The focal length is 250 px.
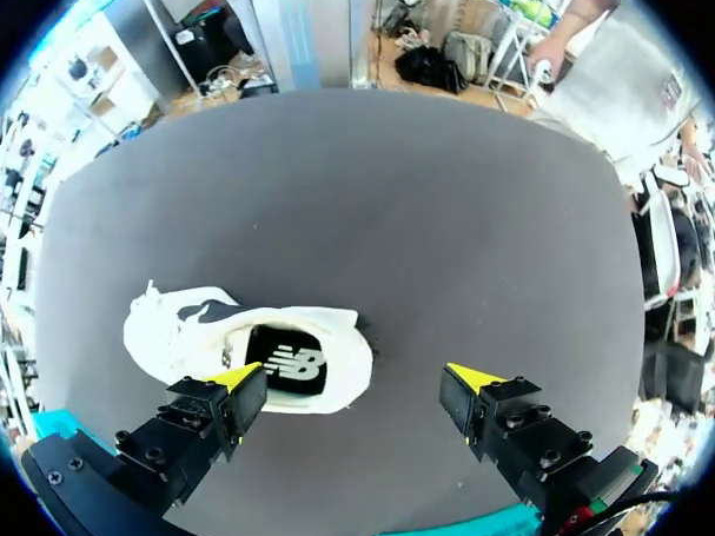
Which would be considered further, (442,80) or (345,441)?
(442,80)

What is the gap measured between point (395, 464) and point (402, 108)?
0.464 m

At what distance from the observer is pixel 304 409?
14.4cm

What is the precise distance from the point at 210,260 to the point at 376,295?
0.649ft

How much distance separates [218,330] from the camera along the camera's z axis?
15.9 centimetres

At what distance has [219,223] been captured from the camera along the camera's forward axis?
26.9 cm

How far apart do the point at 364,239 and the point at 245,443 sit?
0.278 metres

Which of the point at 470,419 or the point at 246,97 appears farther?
the point at 246,97

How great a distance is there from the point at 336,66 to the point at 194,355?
727 millimetres

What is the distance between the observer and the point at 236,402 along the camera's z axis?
73 millimetres

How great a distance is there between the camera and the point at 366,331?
9.75 inches

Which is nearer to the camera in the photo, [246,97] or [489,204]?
[489,204]

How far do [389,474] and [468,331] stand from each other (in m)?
0.190

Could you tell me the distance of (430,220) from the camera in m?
0.272

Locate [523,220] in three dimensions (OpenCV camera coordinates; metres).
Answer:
(0.222, -0.064, 0.276)

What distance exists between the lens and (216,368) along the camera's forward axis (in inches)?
6.02

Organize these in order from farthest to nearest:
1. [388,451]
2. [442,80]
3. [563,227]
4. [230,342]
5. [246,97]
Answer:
1. [442,80]
2. [246,97]
3. [563,227]
4. [388,451]
5. [230,342]

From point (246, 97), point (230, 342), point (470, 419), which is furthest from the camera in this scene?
point (246, 97)

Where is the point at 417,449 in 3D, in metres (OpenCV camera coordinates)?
(0.068, 0.203, 0.219)

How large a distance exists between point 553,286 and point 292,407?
0.334 metres

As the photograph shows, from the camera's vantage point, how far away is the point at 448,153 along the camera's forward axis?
0.292 metres

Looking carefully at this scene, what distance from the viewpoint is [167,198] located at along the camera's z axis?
0.276 m

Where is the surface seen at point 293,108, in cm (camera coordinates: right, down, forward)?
(-9.2, -23.4, 30.4)
